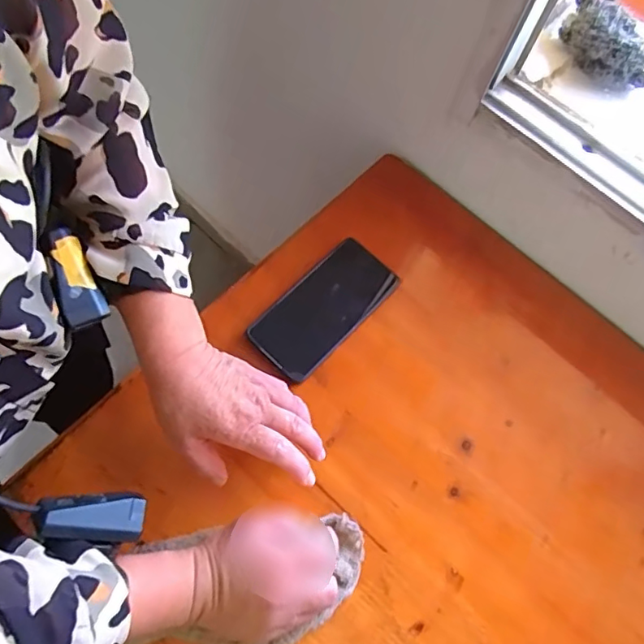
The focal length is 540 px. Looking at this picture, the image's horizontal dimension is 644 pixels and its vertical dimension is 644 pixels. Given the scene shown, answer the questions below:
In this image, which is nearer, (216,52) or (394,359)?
(394,359)

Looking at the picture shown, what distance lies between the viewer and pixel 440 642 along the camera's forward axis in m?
0.460

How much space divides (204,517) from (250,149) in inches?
18.37

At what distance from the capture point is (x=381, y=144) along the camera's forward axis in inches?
24.44

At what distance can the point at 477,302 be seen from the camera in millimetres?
584

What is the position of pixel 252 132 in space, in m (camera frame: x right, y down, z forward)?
(-0.089, -0.246, 0.688)

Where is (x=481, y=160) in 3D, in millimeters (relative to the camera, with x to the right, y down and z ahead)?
(170, -172, 564)

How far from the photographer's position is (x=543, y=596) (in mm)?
479

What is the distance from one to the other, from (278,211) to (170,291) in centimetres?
39.0

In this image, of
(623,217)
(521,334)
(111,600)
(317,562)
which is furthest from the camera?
(521,334)

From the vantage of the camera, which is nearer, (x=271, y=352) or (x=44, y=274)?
(x=44, y=274)

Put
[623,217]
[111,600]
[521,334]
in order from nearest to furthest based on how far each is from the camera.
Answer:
1. [111,600]
2. [623,217]
3. [521,334]

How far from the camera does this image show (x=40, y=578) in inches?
12.88

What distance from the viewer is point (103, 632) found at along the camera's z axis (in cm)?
34.6

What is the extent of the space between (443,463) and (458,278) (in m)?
0.204

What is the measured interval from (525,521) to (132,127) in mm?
472

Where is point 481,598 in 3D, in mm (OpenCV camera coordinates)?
(140, 242, 475)

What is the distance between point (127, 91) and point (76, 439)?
31.2 cm

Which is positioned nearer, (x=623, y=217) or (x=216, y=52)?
(x=623, y=217)

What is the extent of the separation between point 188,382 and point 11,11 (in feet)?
0.829

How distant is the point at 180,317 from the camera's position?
1.337 feet

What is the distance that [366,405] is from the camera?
0.531 meters

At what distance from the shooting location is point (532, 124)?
0.530 m
